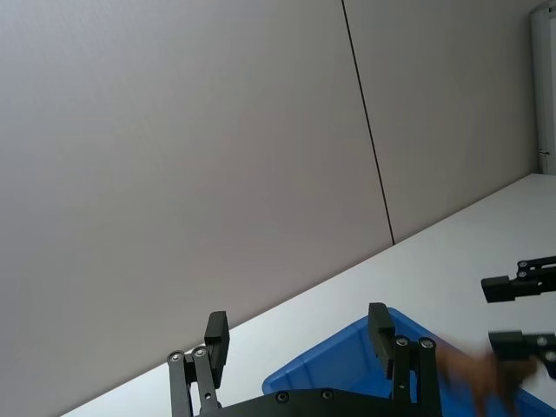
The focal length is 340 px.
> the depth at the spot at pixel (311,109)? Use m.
Roughly 0.576m
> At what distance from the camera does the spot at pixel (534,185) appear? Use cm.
Roughly 74.0cm
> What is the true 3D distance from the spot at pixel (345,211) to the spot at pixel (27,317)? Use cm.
Roughly 51.7cm
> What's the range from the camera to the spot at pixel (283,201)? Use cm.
Roughly 58.5cm
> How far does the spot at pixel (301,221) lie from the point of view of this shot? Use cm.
Roughly 60.4cm
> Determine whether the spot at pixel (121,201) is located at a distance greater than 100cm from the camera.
No
